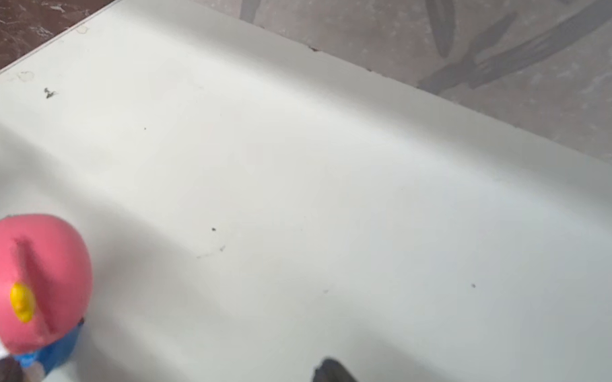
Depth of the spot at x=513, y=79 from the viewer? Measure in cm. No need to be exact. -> About 48 cm
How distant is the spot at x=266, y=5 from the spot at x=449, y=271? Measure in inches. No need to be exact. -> About 17 in
